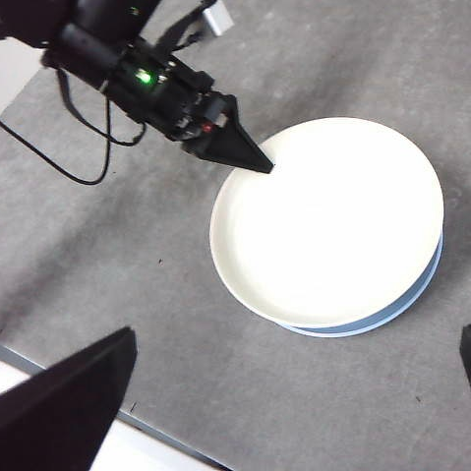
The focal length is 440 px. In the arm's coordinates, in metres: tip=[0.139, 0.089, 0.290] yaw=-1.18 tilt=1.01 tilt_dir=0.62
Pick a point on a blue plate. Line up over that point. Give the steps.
Blue plate: pixel (409, 298)
Spot straight below the gripper: (418, 466)
Error right in the image ≈ 0.015 m (measured in the arm's xy plane; from this camera angle, the point appears left of the landing spot)
Error up in the image ≈ 0.118 m
Image right, in the arm's axes = (cos(yaw), sin(yaw)) = (cos(-1.18), sin(-1.18)) = (0.381, -0.925)
Image up, in the arm's axes = (-sin(yaw), cos(yaw)) = (0.925, 0.381)
Move = error right × image right + error up × image up = 0.015 × (0.381, -0.925) + 0.118 × (0.925, 0.381) = (0.115, 0.031) m
Goal = tip + move = (0.139, 0.089) + (0.115, 0.031) = (0.254, 0.120) m
Distance to move = √(0.115² + 0.031²) = 0.119 m
Lined up to begin with (within 0.02 m)? 0.119 ≥ 0.02, so no
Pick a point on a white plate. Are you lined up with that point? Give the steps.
White plate: pixel (324, 218)
Spot straight below the gripper: (418, 466)
Error right in the image ≈ -0.049 m
Error up in the image ≈ 0.200 m
Image right, in the arm's axes = (cos(yaw), sin(yaw)) = (cos(-1.18), sin(-1.18)) = (0.381, -0.925)
Image up, in the arm's axes = (-sin(yaw), cos(yaw)) = (0.925, 0.381)
Move = error right × image right + error up × image up = -0.049 × (0.381, -0.925) + 0.200 × (0.925, 0.381) = (0.166, 0.122) m
Goal = tip + move = (0.139, 0.089) + (0.166, 0.122) = (0.305, 0.211) m
Distance to move = √(0.166² + 0.122²) = 0.206 m
Lined up (within 0.02 m)? 0.206 ≥ 0.02, so no
